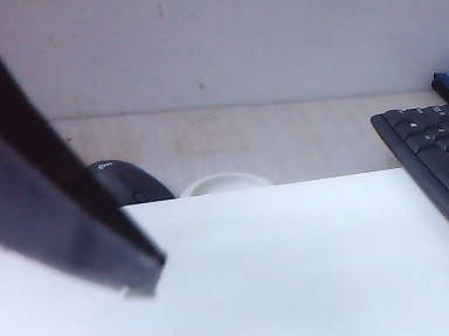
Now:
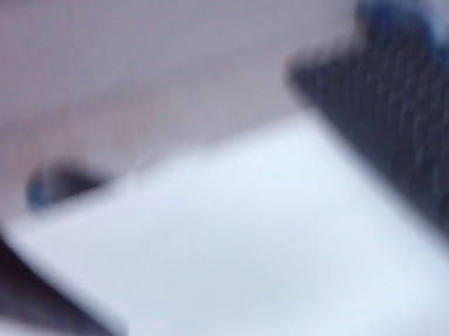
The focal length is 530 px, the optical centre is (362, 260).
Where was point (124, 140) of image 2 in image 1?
[184, 154]
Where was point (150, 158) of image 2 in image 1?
[209, 176]
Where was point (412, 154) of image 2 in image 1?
out of view
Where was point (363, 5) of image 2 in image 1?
[438, 69]
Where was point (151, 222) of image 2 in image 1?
[219, 241]
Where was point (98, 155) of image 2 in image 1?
[155, 165]
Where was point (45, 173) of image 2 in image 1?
[103, 171]
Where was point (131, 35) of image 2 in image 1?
[211, 53]
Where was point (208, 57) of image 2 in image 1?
[280, 90]
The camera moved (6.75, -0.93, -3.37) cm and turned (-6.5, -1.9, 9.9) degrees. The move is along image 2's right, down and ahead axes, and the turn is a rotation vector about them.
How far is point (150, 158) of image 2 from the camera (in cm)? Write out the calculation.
Match in image 1: (209, 176)
Lens distortion: small
Without the rotation = (209, 176) rotated by (6.5, 1.9, -9.9) degrees = (207, 141)
Parallax in x = 207 − 150 = 57 px
Pixels from centre = 207 − 362 = -155 px
Depth = (focal length × move right − pixels from centre × move ahead) ÷ parallax = (530 × 6.75 − (-155) × (-3.37)) ÷ 57 = (3577.5 − 522.35) ÷ 57 = 3055.15 ÷ 57 = 53.6 cm
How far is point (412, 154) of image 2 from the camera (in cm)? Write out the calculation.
Match in image 1: out of view, so can't triangulate
Estimated depth ≈ 38.2 cm
